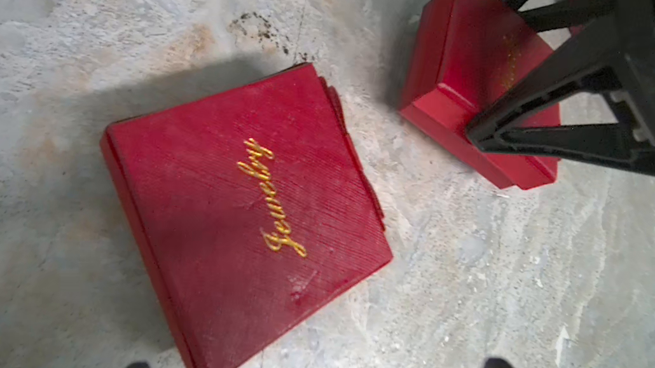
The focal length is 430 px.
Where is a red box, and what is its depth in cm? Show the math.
Location: (245, 194)
Edge pixels: (144, 261), (364, 177)
Apparent size = sqrt((364 - 144)**2 + (261 - 177)**2) = 235 px
Real size ~ 8.7 cm
Distance from the camera = focal length * real size / apparent size = 430 * 8.7 / 235 = 15.9 cm
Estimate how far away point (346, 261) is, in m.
0.17
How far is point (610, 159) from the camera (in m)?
0.19
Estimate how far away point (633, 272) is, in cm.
30.4
